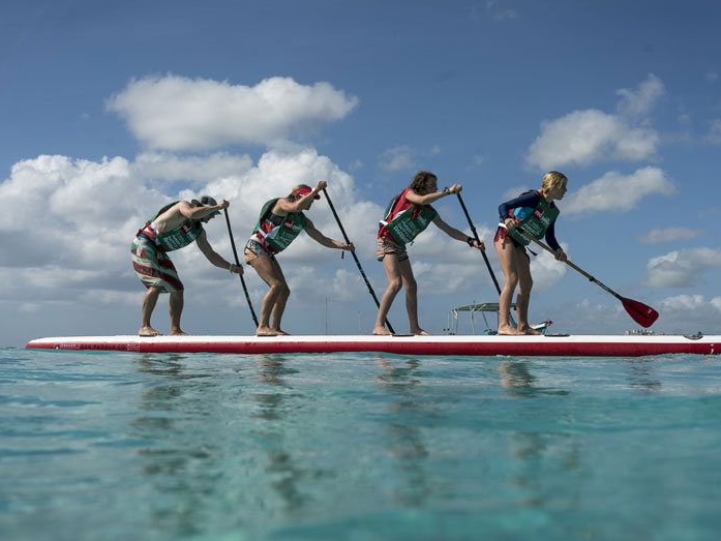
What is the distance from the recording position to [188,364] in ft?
26.0

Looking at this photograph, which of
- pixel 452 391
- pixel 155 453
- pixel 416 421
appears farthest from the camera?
pixel 452 391

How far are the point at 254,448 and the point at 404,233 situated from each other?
779cm

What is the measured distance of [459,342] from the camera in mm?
9417

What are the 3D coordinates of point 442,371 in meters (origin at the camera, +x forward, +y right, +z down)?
(6.44, 0.80, 0.99)

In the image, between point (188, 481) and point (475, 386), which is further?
point (475, 386)

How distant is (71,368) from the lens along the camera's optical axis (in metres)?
7.52

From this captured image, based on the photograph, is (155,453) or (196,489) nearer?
(196,489)

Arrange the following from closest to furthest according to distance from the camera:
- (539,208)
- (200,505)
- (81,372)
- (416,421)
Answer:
1. (200,505)
2. (416,421)
3. (81,372)
4. (539,208)

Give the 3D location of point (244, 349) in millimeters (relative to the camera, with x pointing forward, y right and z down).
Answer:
(10382, -1826, 1243)

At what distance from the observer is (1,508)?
2067 millimetres

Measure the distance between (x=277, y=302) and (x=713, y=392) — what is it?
7.65m

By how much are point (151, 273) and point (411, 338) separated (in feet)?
15.9

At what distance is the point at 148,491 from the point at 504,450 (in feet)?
4.60

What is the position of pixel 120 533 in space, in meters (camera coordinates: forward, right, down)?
(1.82, -0.67, 0.73)

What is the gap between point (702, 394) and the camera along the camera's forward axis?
14.2ft

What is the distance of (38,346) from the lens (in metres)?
13.5

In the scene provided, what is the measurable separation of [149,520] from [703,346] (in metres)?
8.92

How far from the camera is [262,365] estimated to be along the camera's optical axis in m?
7.59

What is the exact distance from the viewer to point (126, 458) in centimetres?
269

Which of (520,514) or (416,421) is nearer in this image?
(520,514)

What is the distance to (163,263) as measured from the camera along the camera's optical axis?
11.7 meters

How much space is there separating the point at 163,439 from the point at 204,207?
8745 millimetres
